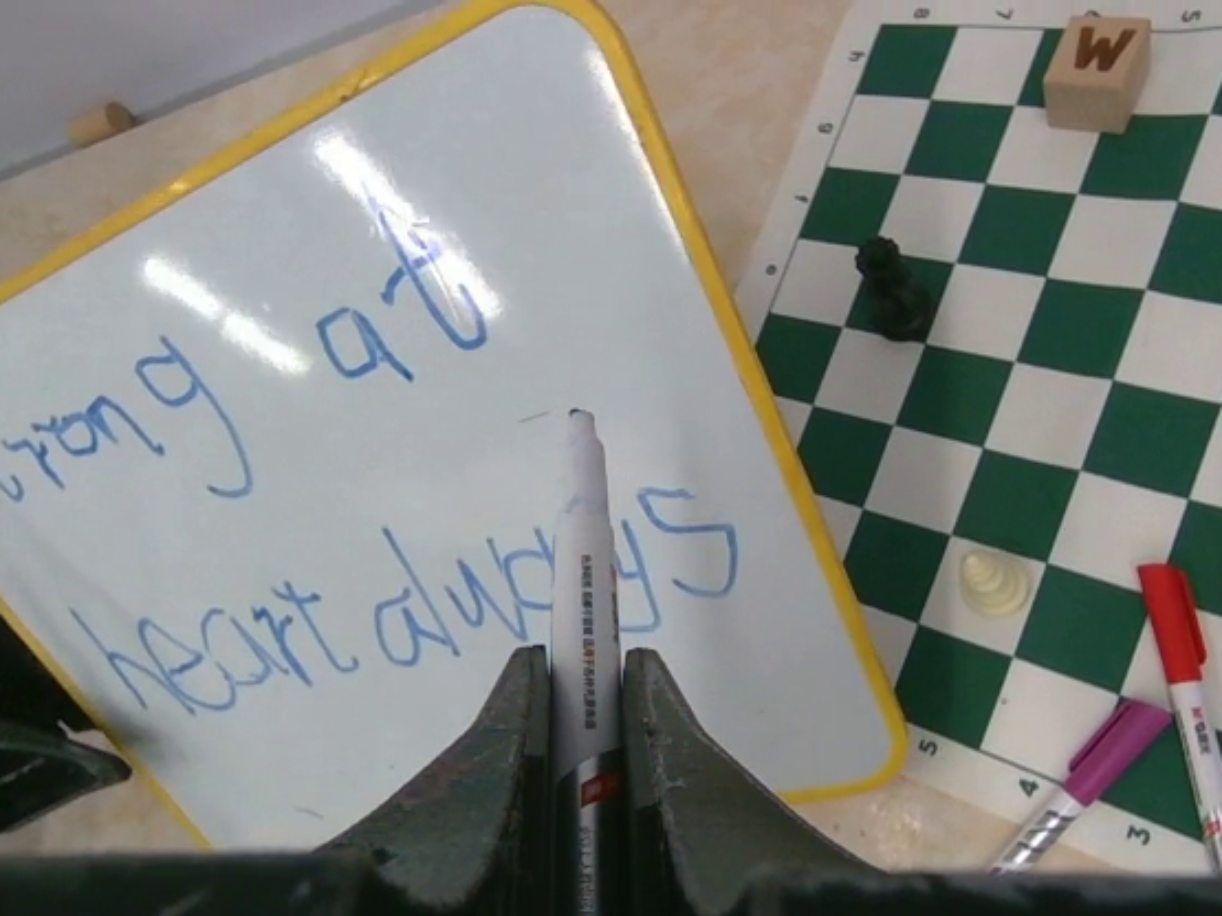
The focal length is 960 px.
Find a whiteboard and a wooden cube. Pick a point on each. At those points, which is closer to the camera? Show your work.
Whiteboard: pixel (216, 439), depth ≈ 33.0 cm
Wooden cube: pixel (1099, 64), depth ≈ 36.6 cm
Comparison: 33.0 < 36.6
Answer: whiteboard
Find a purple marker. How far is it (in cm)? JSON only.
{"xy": [1139, 721], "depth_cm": 31.9}
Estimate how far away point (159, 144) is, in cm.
70.9
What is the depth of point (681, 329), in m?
0.273
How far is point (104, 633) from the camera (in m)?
0.401
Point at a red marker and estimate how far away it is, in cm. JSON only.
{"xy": [1163, 582], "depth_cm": 32.4}
